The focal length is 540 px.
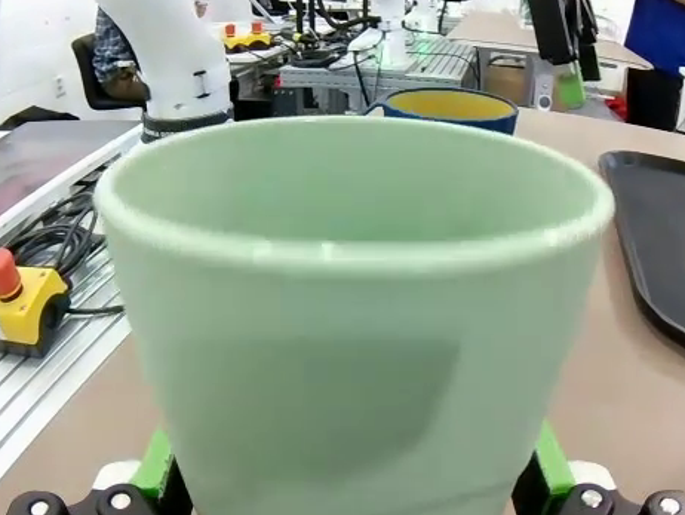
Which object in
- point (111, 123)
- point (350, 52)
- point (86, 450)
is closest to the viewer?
point (86, 450)

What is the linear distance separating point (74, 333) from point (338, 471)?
0.537 metres

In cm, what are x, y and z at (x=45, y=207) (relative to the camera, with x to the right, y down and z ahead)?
(-43.3, -7.3, 69.8)

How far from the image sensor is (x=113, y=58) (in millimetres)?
2093

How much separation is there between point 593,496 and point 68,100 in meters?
3.381

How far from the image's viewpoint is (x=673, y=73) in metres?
1.633

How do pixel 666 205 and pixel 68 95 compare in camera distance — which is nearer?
pixel 666 205

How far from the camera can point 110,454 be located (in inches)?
8.94

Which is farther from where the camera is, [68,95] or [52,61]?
[68,95]

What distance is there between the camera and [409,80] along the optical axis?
5.189 ft

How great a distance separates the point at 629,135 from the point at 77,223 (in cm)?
72.0

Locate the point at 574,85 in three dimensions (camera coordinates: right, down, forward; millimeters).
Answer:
(201, -150, 421)

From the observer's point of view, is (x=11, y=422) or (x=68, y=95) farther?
(x=68, y=95)

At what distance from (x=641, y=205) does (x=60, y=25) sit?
3182mm

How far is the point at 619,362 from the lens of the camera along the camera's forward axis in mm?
276

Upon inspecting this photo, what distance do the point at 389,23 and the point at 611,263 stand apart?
4.801ft

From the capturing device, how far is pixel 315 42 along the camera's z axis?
195.8cm

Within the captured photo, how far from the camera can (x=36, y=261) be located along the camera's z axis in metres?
0.625

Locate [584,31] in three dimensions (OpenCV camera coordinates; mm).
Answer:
(227, -212, 438)

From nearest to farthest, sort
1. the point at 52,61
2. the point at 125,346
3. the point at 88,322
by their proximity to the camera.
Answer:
the point at 125,346 → the point at 88,322 → the point at 52,61

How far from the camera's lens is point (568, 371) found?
0.273 metres

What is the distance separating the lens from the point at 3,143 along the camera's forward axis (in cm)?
92.4
